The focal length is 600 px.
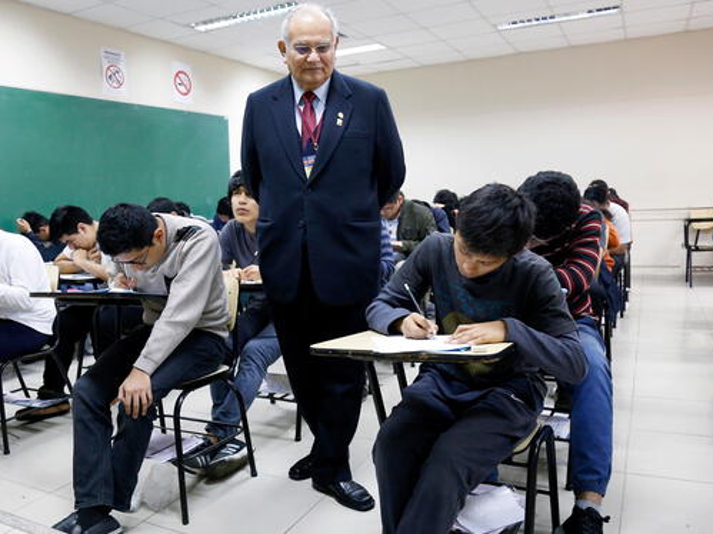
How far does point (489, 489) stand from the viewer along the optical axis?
65.2 inches

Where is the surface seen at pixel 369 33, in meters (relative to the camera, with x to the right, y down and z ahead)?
(0.14, -2.70, 6.99)

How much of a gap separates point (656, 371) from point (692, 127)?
5.49 metres

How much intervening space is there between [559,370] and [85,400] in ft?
4.67

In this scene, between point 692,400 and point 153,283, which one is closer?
point 153,283

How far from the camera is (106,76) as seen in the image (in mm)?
5844

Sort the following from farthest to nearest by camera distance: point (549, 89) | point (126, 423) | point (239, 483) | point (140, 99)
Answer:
1. point (549, 89)
2. point (140, 99)
3. point (239, 483)
4. point (126, 423)

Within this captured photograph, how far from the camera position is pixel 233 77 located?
25.4 feet

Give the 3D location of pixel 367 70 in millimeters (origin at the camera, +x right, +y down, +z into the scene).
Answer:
(167, -3011, 9277)

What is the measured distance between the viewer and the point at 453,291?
5.22ft

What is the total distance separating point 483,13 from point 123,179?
4.15m

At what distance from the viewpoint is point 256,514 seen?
2038 millimetres

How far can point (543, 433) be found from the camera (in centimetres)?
157

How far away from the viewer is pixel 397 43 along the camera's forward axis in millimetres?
7588

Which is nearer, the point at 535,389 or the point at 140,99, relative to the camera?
the point at 535,389

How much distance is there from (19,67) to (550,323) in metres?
5.24

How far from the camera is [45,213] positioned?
17.1 feet

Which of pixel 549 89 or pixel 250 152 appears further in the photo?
pixel 549 89

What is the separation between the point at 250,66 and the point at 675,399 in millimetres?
6729

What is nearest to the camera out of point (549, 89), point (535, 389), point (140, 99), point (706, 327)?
point (535, 389)

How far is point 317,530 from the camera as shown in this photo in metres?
1.93

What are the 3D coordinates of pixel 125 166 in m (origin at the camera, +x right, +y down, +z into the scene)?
(-2.36, -1.03, 6.02)

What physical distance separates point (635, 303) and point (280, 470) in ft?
15.8
